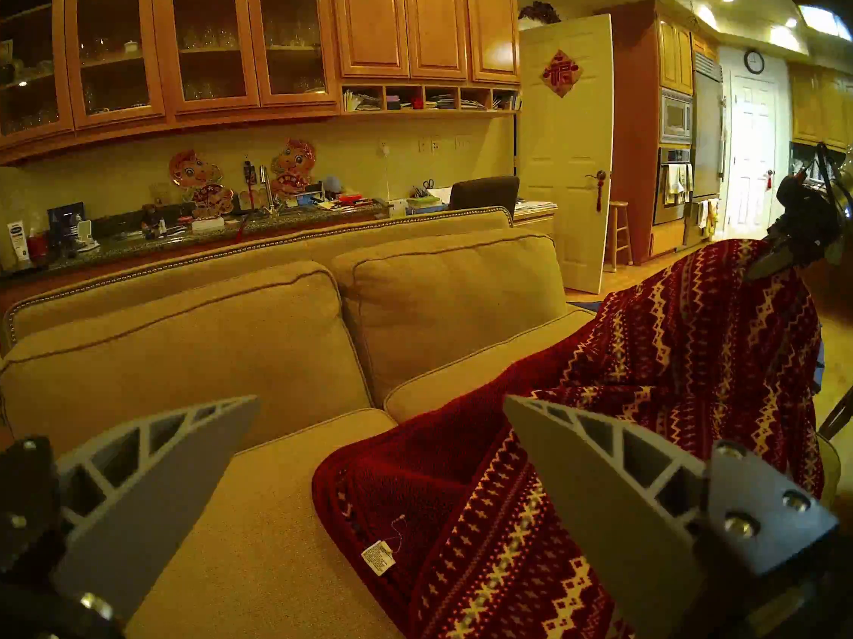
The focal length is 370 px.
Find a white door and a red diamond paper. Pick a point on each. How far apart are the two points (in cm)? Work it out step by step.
White door: pixel (573, 145), depth ~ 250.6 cm
Red diamond paper: pixel (560, 73), depth ~ 239.4 cm
Difference across the image ~ 51.5 cm
Depth difference = 250.6 - 239.4 = 11.2 cm
Straight-line distance = sqrt(difference across the image**2 + depth difference**2) = sqrt(51.5**2 + 11.2**2) = 52.7 cm
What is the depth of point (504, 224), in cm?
115.7
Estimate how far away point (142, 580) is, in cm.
6.1
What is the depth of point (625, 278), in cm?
292.0
